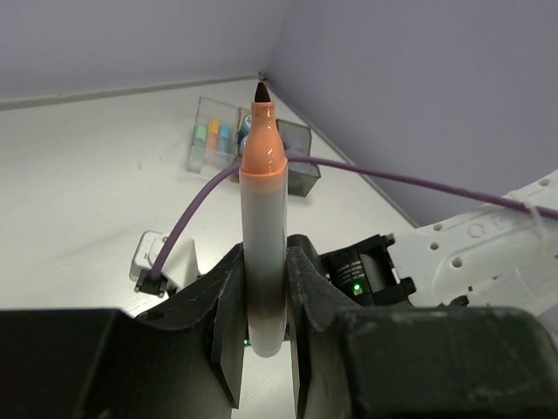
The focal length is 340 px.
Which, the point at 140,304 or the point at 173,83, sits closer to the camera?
the point at 140,304

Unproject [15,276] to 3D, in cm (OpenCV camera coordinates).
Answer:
(-31.9, 7.4, 40.4)

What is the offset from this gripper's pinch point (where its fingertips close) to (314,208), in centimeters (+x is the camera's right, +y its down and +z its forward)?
(7.2, -2.9, 53.8)

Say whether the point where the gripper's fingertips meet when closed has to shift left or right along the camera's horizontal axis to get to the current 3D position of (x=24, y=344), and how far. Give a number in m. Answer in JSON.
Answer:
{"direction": "left", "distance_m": 0.019}

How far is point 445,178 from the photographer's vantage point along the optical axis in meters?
0.747

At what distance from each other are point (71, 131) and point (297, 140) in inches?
16.45

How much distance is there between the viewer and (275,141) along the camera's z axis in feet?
0.339

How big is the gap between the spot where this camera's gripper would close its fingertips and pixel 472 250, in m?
0.191

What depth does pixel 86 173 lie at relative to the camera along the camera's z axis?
0.531 m

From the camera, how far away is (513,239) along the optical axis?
0.255 meters

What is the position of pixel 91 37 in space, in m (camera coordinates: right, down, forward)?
(-0.333, -0.308, 0.589)

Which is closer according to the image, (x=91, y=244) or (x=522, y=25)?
(x=91, y=244)

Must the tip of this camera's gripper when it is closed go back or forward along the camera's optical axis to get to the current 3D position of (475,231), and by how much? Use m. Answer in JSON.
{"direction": "forward", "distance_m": 0.117}

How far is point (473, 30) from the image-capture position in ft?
2.028

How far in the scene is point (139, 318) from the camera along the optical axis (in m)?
0.075

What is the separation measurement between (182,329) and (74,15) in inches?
26.52

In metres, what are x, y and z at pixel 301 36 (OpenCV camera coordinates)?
(0.050, -0.455, 0.867)

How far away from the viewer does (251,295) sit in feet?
0.421

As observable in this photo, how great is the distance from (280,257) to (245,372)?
370 millimetres

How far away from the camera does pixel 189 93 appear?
76.6 cm

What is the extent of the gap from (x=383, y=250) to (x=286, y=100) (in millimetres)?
727

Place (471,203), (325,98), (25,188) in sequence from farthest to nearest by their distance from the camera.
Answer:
(325,98)
(471,203)
(25,188)

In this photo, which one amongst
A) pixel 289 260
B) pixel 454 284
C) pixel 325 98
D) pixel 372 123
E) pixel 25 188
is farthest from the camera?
pixel 325 98

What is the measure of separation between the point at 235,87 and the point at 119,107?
1.001ft

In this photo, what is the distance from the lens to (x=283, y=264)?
0.126 metres

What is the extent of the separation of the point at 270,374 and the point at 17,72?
616 mm
